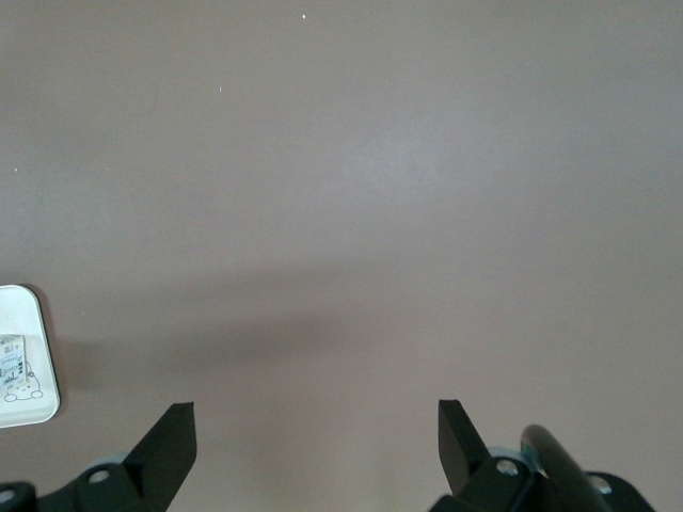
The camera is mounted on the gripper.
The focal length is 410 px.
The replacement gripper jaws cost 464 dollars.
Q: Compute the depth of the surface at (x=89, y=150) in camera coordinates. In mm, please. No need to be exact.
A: Approx. 601 millimeters
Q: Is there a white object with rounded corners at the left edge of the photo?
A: Yes, a white object with rounded corners is at the left edge.
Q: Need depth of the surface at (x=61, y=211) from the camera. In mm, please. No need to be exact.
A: Approx. 611 millimeters
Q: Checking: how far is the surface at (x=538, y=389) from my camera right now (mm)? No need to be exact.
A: Approx. 638 millimeters
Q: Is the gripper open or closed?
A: The gripper is open.
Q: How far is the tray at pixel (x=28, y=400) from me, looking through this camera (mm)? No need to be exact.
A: Approx. 639 millimeters
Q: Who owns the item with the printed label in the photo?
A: The photo can't tell us who owns it.
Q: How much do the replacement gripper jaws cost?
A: 464 dollars
